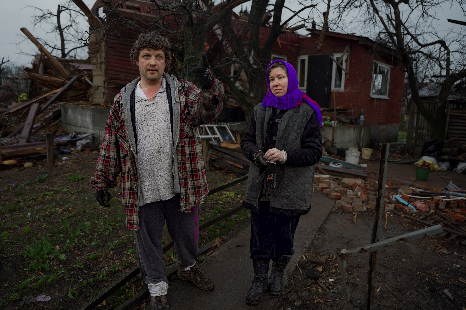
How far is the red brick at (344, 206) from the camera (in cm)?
489.5
